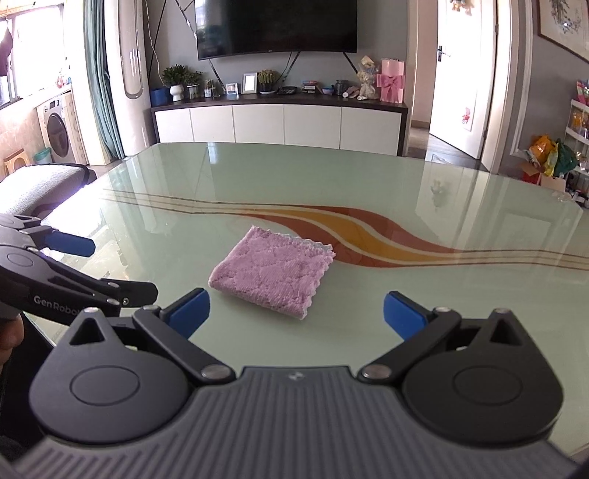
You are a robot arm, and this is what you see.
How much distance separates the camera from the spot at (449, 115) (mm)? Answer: around 2234 millimeters
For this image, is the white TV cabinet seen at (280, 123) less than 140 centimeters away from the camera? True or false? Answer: false
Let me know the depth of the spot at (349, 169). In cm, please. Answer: around 58 centimeters
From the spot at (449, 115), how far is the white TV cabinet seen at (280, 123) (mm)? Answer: around 1751 millimeters
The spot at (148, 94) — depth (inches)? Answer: around 76 inches
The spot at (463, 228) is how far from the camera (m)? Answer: around 0.39 meters
